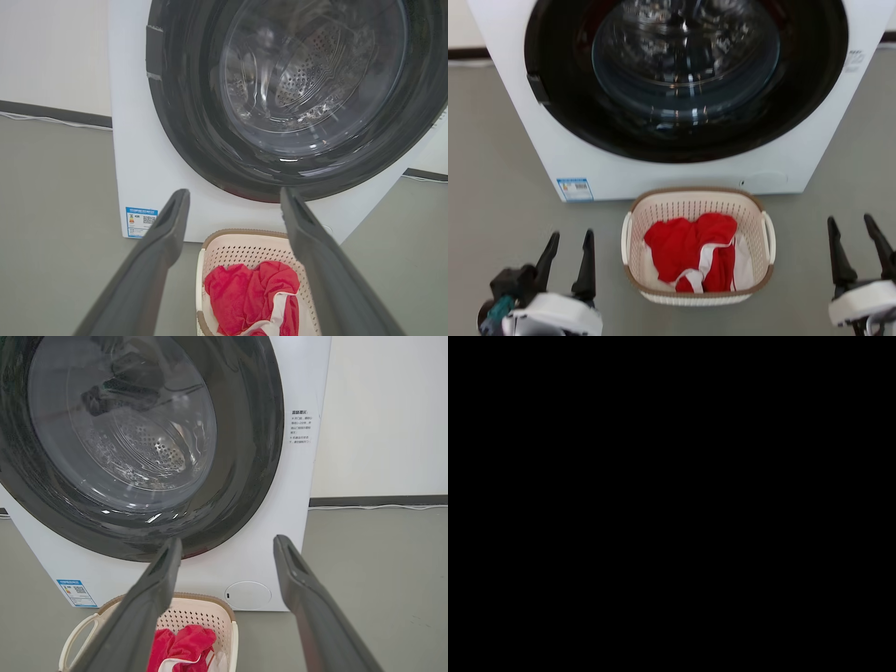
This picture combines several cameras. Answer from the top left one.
**Work out how far pixel (x=206, y=44) is from the camera's viewpoint. Use cm. Digits only.**
32.9

**How far away does pixel (x=446, y=72) sit from the point where this was shot? Use cm. Digits only.**
36.1

**In this picture, how far from the camera is pixel (x=56, y=242)? Use cm. Digits only.**
54.6

**Roughly how far is pixel (x=446, y=72) from pixel (x=266, y=12) in the actual scene? Use cm. Digits only.**
32.4

**I'd like the distance from the camera to pixel (x=108, y=205). Use cm. Digits only.**
65.7

